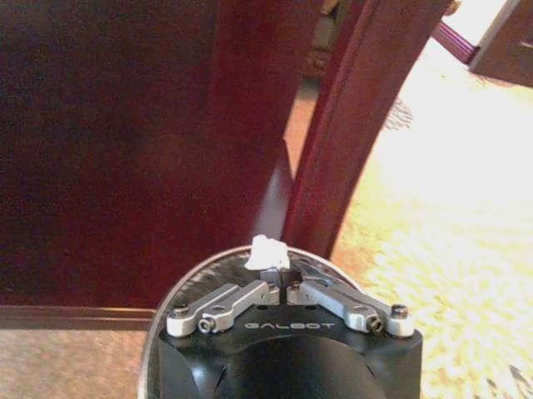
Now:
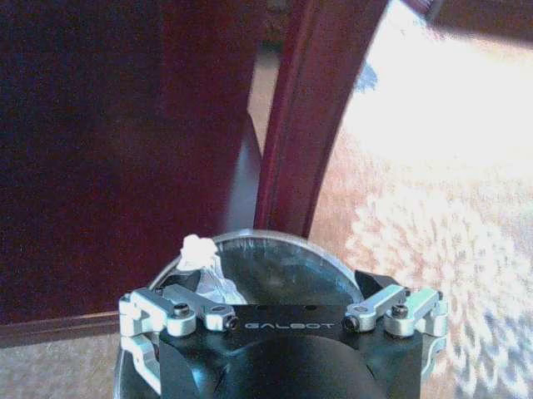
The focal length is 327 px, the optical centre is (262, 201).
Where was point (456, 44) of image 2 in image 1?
[497, 91]
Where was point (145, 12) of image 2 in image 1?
[201, 41]
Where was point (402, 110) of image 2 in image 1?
[436, 150]
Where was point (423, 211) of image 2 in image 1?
[450, 251]
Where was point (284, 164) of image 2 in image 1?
[315, 184]
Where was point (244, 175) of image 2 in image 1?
[274, 196]
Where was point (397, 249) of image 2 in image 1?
[421, 286]
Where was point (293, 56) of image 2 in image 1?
[333, 87]
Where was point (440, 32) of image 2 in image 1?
[481, 78]
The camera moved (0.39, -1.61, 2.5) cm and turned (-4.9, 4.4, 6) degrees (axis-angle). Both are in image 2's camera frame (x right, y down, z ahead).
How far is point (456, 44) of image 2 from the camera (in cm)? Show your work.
Same point in image 1: (497, 91)
Lens distortion: small
With the camera's turn undone = (497, 91) rotated by (4.9, -4.4, -6) degrees = (455, 43)
Parallax in x = 455 - 456 = -1 px, too small to triangulate
Depth: about 152.7 cm
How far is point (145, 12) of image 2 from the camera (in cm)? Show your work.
Same point in image 1: (201, 41)
Lens distortion: small
With the camera's turn undone = (201, 41) rotated by (4.9, -4.4, -6) degrees = (152, 10)
Parallax in x = 152 - 145 = 7 px, too small to triangulate
Depth: about 52.7 cm
